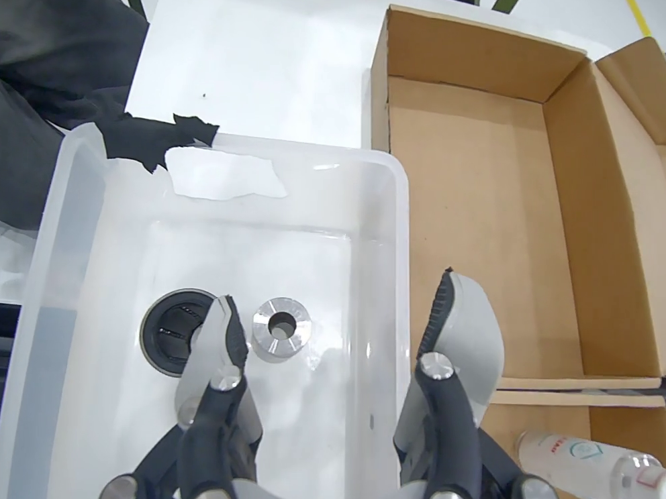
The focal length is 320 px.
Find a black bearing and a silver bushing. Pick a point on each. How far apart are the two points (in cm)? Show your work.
Black bearing: at (172, 340), depth ≈ 20.1 cm
Silver bushing: at (280, 328), depth ≈ 22.3 cm
Gap in the image plane ≈ 6.4 cm
Depth gap = 22.3 − 20.1 = 2.2 cm
Total distance = √(gap in the image plane² + depth gap²) = √(6.4² + 2.2²) = 6.8 cm
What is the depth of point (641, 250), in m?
0.25
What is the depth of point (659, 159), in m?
0.39
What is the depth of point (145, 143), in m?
0.18
